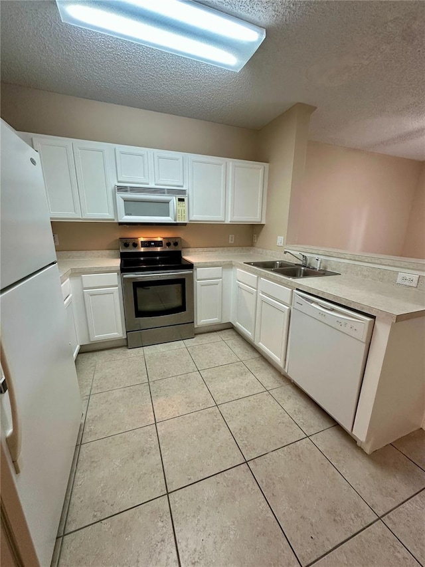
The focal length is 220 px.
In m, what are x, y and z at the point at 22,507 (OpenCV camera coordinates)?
(-0.59, 0.70, 0.69)

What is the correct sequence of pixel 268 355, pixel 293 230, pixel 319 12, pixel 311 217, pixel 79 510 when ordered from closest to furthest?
pixel 79 510 → pixel 319 12 → pixel 268 355 → pixel 293 230 → pixel 311 217

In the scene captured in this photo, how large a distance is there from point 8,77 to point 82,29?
111 cm

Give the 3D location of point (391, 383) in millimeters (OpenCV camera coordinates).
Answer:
(1016, 566, 1251)

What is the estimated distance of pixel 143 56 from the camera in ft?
5.64

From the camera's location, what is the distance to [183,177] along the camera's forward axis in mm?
2527

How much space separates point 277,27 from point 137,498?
115 inches

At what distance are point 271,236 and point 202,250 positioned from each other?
96 cm

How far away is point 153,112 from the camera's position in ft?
8.46

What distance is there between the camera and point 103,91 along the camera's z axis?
2.20 metres

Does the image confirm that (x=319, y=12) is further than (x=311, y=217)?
No

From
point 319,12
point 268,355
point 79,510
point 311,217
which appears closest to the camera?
point 79,510

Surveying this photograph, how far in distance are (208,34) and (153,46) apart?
379mm

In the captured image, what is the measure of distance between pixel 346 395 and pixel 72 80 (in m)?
3.41

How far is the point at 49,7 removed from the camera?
4.42 ft

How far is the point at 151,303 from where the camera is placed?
2.45m

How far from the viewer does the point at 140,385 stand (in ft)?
6.28

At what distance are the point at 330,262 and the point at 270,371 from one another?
119 centimetres

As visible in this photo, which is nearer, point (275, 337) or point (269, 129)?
point (275, 337)

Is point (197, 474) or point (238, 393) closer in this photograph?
point (197, 474)

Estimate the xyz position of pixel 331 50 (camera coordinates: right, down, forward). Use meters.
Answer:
(0.87, -1.70, 1.61)

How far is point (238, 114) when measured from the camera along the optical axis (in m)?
2.59

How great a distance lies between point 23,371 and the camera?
781 mm
